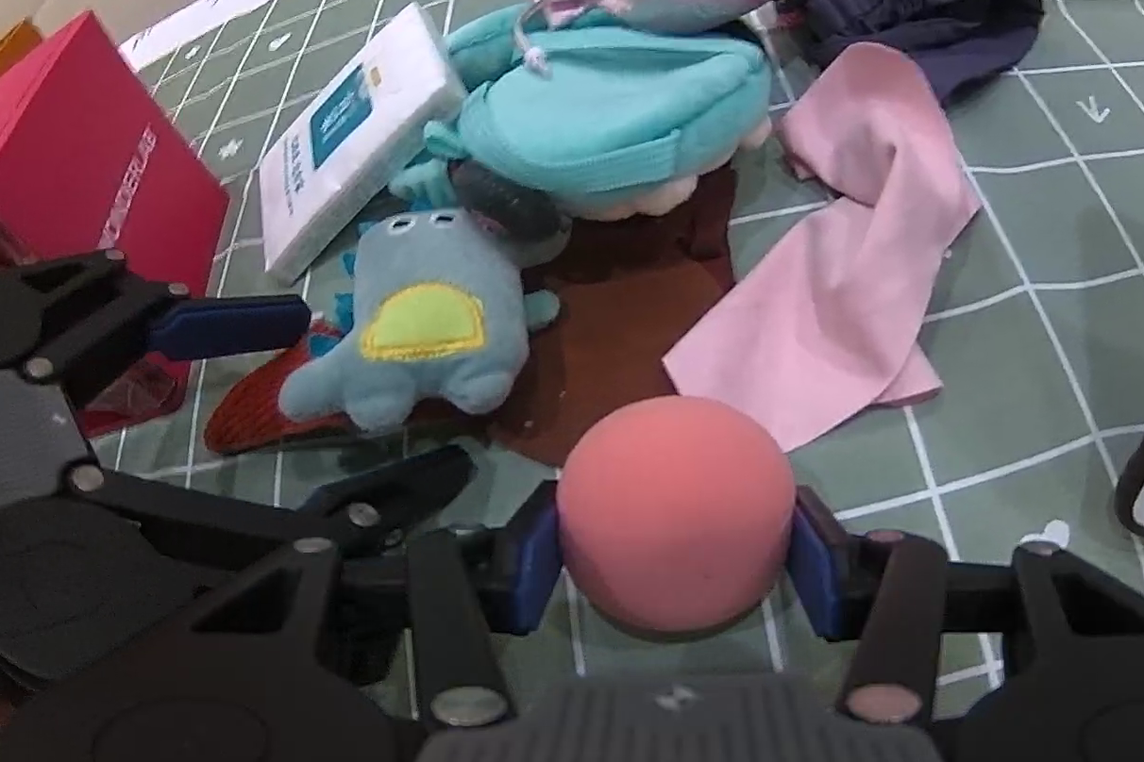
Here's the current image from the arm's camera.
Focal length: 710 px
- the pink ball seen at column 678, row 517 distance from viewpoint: 12.5 cm
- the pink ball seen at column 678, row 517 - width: 4.6 cm
